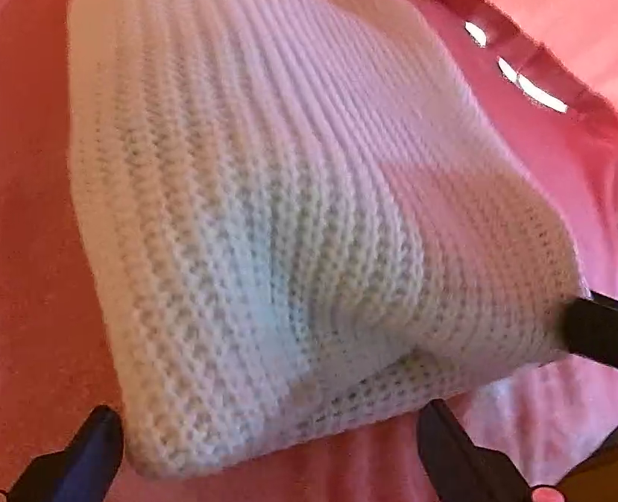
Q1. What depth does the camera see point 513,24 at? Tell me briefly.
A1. 63.1cm.

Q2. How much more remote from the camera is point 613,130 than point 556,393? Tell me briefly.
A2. Around 46.4cm deeper.

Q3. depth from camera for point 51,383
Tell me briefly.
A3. Somewhere near 13.3cm.

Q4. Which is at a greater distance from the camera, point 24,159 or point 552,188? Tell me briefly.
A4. Point 552,188, by depth.

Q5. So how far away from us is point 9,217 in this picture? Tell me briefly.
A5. Estimated at 15.4cm.

